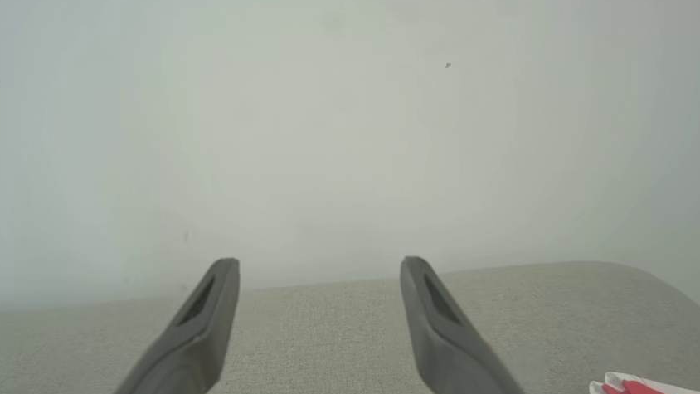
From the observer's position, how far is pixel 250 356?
1.070 feet

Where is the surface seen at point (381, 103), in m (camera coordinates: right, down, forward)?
(0.037, -0.112, 0.505)

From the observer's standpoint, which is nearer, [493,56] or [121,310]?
[121,310]

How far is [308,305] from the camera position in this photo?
0.394 m

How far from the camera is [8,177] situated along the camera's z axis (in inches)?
20.74

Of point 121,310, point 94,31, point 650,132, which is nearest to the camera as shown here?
point 121,310

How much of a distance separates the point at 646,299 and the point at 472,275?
0.514 feet

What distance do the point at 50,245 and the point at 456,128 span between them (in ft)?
1.951

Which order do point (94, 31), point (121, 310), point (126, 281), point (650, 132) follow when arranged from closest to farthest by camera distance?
point (121, 310) → point (94, 31) → point (650, 132) → point (126, 281)

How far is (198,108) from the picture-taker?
50.1 cm

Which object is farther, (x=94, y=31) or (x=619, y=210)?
(x=619, y=210)

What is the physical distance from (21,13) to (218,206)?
314 mm

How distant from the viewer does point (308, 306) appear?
39.1 centimetres

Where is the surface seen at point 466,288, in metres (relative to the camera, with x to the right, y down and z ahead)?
(0.116, 0.092, 0.408)

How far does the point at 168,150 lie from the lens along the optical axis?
20.49 inches

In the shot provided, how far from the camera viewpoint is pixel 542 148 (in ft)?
1.736

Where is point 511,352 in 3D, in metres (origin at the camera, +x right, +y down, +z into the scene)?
(0.125, 0.121, 0.314)

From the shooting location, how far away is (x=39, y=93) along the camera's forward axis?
487 mm

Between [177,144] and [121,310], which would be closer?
[121,310]

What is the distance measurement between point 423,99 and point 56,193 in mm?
504

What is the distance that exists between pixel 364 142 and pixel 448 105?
10.9cm

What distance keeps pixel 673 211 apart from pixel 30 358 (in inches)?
30.49

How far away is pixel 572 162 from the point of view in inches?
21.17
